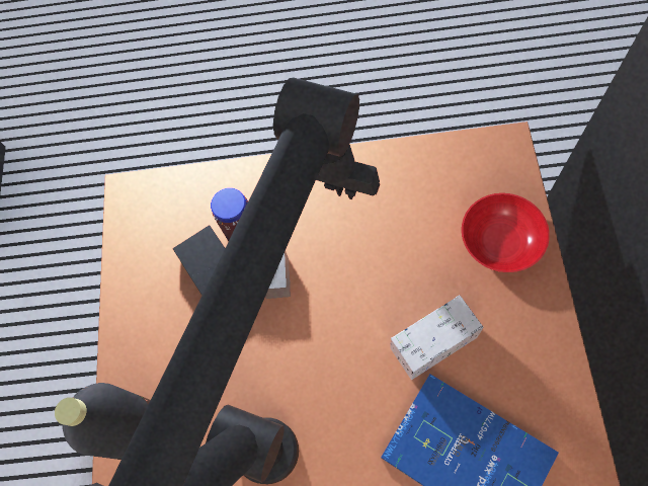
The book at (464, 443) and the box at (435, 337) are 16 centimetres apart.
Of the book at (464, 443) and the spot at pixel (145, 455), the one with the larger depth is the book at (464, 443).
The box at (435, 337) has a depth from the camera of 94 centimetres.
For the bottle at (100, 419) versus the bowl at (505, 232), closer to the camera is the bottle.
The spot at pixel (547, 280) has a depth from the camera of 103 centimetres.
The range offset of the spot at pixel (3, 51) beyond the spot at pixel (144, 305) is 138 centimetres.
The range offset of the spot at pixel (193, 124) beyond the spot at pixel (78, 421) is 154 centimetres.
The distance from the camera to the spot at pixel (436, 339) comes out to 94 centimetres.
